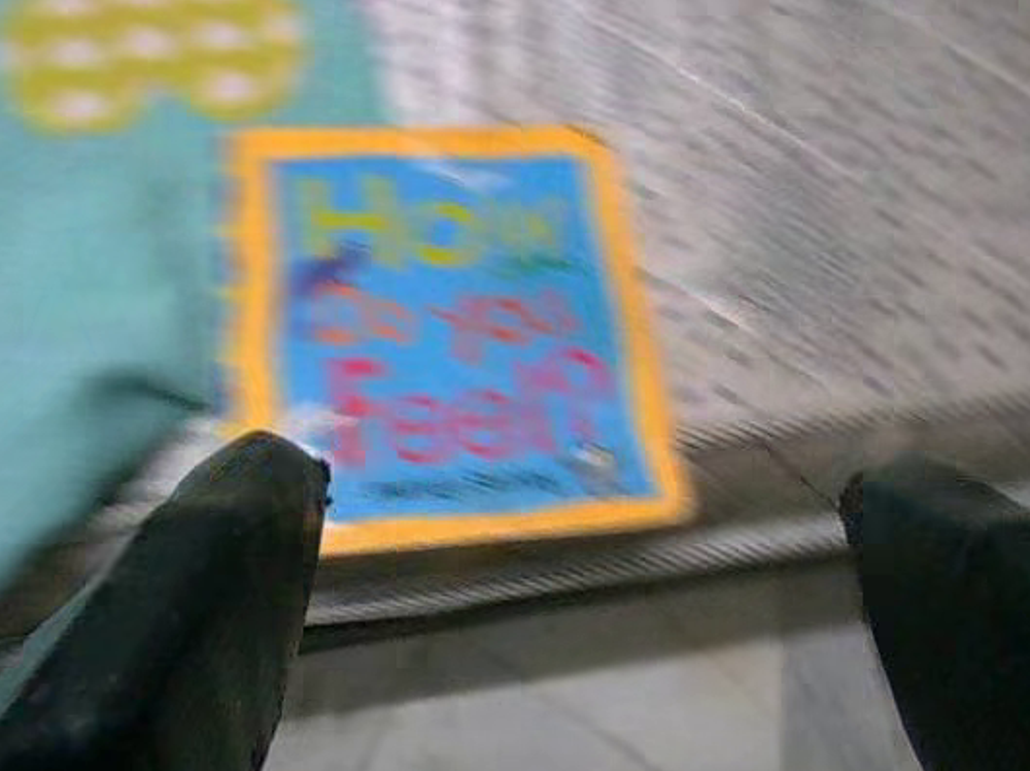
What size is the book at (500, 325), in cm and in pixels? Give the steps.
Actual size ≈ 15.2 cm
Edges: (239, 348), (648, 313)
Apparent size = sqrt((648 - 239)^2 + (348 - 313)^2) = 410 px
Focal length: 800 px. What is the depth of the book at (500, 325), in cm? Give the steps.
Distance from the camera = focal length * actual size / apparent size = 800 * 15.2 / 410 = 29.7 cm
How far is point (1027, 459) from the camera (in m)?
0.35
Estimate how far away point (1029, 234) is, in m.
0.36
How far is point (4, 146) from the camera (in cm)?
30.4
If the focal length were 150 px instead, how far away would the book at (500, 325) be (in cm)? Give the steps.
Distance from the camera = focal length * actual size / apparent size = 150 * 15.2 / 410 = 5.6 cm
